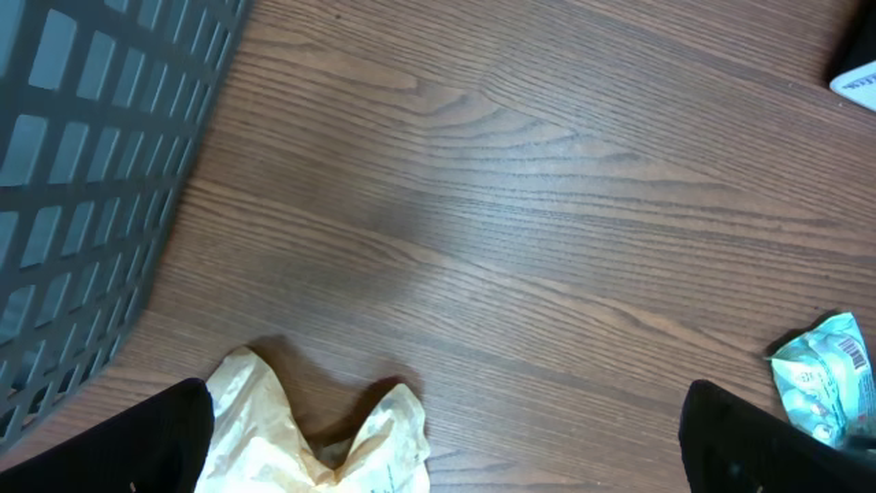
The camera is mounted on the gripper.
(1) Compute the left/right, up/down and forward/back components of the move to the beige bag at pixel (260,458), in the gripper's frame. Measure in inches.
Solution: In the gripper frame, the offset from the fingertips to the beige bag at pixel (260,458) is 5.0 in left, 7.8 in down and 5.6 in forward.
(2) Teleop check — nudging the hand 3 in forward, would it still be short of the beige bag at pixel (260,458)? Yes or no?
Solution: Yes.
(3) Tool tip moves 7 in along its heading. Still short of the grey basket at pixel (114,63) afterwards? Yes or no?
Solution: No.
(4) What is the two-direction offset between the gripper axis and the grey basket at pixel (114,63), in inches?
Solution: The sideways and vertical offset from the gripper's axis to the grey basket at pixel (114,63) is 5.4 in left and 2.4 in up.
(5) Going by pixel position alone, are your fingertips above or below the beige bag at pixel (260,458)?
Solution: The fingertips appear above the beige bag at pixel (260,458) in the image.
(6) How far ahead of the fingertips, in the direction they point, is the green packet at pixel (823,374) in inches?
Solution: 8.8 in or so.
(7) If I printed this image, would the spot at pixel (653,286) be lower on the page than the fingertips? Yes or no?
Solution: No.
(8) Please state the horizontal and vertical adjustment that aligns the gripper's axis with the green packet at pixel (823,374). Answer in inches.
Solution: Move the gripper 13.0 in right and 7.6 in down.
